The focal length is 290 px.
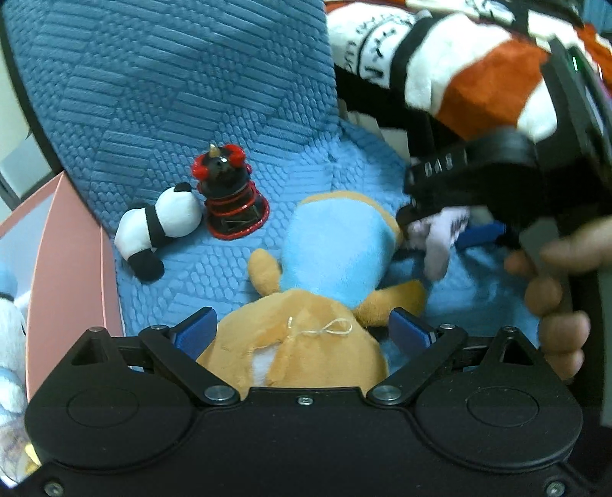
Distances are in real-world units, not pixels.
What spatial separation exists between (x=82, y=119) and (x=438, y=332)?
0.357m

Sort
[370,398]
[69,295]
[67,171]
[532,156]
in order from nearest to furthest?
[370,398], [532,156], [69,295], [67,171]

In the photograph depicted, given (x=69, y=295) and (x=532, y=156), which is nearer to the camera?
(x=532, y=156)

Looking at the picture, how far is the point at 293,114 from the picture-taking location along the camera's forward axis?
36.7 cm

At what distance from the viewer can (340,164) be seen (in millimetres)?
355

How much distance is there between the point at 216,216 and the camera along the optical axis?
0.310 metres

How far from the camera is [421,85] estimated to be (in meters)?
0.260

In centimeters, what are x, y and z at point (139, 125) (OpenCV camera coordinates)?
(-19.3, -12.3, 27.2)

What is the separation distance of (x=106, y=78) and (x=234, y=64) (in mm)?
154

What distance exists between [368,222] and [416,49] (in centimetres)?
22.7

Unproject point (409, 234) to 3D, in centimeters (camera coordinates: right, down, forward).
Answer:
(8.6, 0.2, 22.8)

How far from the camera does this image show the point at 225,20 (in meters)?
0.247

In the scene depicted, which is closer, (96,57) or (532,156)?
(532,156)

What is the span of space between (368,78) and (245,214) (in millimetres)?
237

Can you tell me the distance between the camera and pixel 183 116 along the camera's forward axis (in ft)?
0.979

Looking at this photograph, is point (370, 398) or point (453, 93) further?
point (453, 93)

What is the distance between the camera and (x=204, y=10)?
0.228 meters

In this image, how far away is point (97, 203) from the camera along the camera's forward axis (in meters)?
0.273

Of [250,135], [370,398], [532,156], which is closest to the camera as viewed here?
[370,398]

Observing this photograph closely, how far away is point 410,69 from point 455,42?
0.222 ft

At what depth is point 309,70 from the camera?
333mm

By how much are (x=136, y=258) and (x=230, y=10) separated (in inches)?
11.74

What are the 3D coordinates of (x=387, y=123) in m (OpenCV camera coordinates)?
(0.104, -0.139, 0.338)
